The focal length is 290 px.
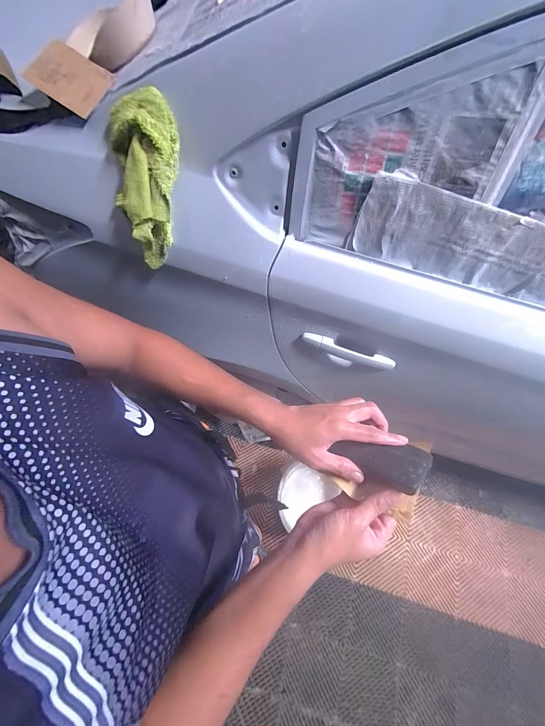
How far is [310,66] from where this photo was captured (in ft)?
1.310

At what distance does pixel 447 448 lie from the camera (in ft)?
3.246

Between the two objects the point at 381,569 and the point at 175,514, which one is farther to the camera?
the point at 381,569

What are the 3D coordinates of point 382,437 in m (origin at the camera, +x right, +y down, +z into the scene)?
(0.136, 0.093, 0.359)

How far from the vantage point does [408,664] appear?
39.65 inches

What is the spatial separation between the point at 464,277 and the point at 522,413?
41.3cm

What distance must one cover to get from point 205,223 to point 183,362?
1.023ft

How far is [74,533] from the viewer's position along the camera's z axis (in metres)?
0.201

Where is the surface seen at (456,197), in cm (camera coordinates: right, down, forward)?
(27.6, -24.7, 43.4)

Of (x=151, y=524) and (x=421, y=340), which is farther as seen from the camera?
(x=421, y=340)

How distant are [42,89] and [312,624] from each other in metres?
1.650

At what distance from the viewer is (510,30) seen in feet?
1.085

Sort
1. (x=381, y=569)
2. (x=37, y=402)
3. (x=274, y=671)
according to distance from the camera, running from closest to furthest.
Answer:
(x=37, y=402) < (x=274, y=671) < (x=381, y=569)

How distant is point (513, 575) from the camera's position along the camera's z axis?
1.112 m

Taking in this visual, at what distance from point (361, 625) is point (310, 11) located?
1.604 metres

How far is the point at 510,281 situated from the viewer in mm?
488

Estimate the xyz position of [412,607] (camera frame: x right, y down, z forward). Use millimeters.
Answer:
(524, 918, 1086)

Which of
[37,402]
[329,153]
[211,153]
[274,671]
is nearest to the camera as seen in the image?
[37,402]

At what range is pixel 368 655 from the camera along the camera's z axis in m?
1.021

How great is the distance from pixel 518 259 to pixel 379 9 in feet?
1.272

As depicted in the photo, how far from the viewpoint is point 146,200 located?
1.655 ft

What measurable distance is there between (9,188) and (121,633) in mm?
821

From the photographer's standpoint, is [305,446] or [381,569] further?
[381,569]
